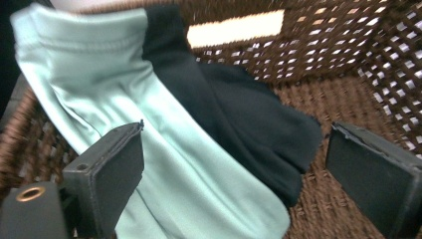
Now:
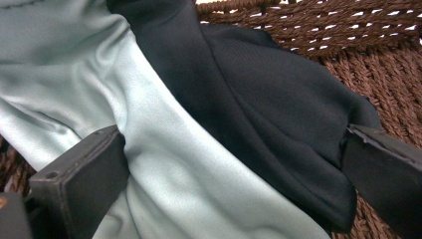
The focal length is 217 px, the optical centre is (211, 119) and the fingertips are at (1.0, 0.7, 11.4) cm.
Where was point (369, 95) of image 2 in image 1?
[322, 111]
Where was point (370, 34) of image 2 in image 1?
[322, 65]
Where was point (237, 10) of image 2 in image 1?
[221, 50]
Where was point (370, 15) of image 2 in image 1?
[320, 53]
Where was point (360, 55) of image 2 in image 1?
[317, 80]
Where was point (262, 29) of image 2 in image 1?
[240, 64]
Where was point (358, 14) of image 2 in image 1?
[311, 53]
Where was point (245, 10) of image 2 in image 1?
[227, 50]
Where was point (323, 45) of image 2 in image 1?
[289, 73]
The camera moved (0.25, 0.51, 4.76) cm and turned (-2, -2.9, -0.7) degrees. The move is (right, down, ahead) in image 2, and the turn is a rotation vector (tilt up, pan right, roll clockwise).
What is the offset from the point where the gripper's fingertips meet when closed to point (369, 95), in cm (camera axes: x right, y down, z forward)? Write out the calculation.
In image 1: (322, 111)
Lens distortion: small
Corrected for the turn = (322, 111) rotated by (2, 2.9, 0.7) degrees = (337, 105)
Parallax in x = 337 − 369 = -32 px
Pixels from centre = 337 − 211 = 126 px
Depth = (focal length × move right − pixels from centre × move ahead) ÷ parallax = (217 × 0.25 − 126 × 4.76) ÷ (-32) = (54.25 − 599.76) ÷ (-32) = -545.51 ÷ (-32) = 17.0 cm
Right of the camera = (x − centre x) × depth ÷ focal length = (369 − 211) × 17.0 ÷ 217 = 12.4 cm
Down from the camera = (y − centre y) × depth ÷ focal length = (95 − 119) × 17.0 ÷ 217 = -1.9 cm
From the fingertips = (right, down, depth) − fingertips = (12.4, -1.9, 17.0) − (1.0, 0.7, 11.4) = (11.4, -2.6, 5.6) cm
Between the fingers? no
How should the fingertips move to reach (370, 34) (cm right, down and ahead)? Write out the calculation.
In image 1: (322, 65)
Lens distortion: small
Corrected for the turn = (322, 65) rotated by (2, 2.9, 0.7) degrees = (338, 57)
Parallax in x = 338 − 370 = -32 px
Pixels from centre = 338 − 211 = 127 px
Depth = (focal length × move right − pixels from centre × move ahead) ÷ parallax = (217 × 0.25 − 127 × 4.76) ÷ (-32) = (54.25 − 604.52) ÷ (-32) = -550.27 ÷ (-32) = 17.2 cm
Right of the camera ≈ 12.8 cm
Down from the camera ≈ -6.8 cm
From the fingertips = (right, down, depth) − fingertips = (12.8, -6.8, 17.2) − (1.0, 0.7, 11.4) = (11.8, -7.5, 5.8) cm
Between the fingers? no
